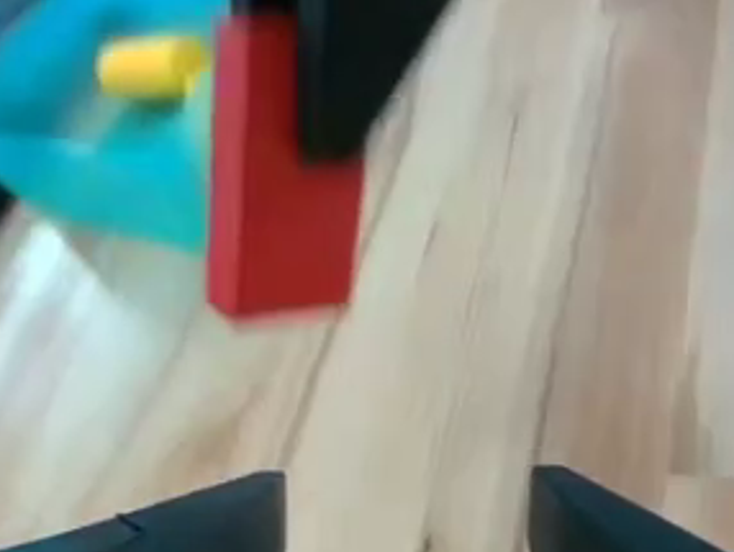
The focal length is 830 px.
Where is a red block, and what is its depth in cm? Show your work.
Pixel: (286, 201)
Edge pixels: (283, 308), (291, 18)
Span in pixels = √((291 - 283)² + (308 - 18)²) = 290 px
Actual span ≈ 5.9 cm
Distance from the camera = focal length · actual span / span in pixels = 830 · 5.9 / 290 = 16.9 cm
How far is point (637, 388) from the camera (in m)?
0.221
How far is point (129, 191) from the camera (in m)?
0.329
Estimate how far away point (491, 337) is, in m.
0.254
